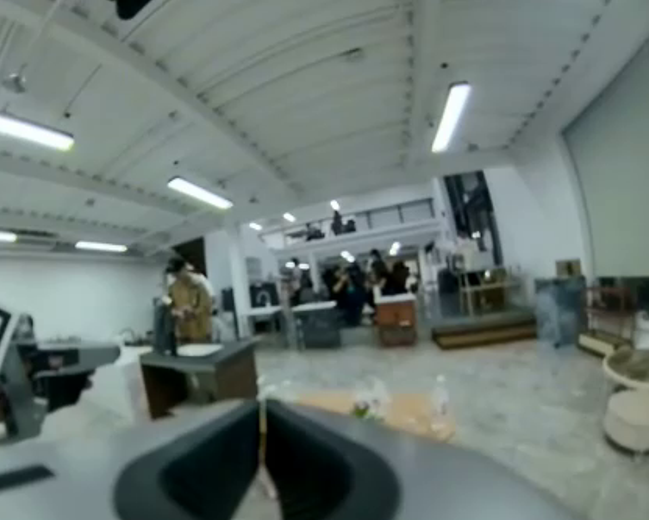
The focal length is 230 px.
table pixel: (401, 411)
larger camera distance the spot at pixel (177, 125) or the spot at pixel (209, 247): spot at pixel (209, 247)
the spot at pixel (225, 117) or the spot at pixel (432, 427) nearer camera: spot at pixel (432, 427)
